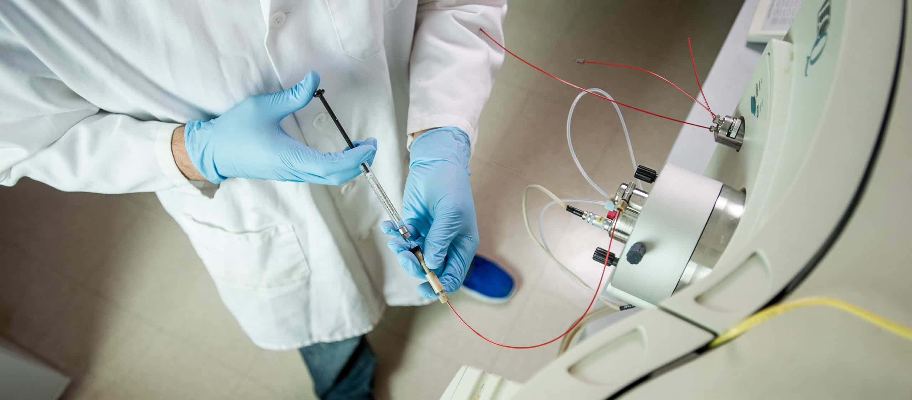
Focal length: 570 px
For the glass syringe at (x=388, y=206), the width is 9 mm.
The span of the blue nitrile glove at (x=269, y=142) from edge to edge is 82 mm.
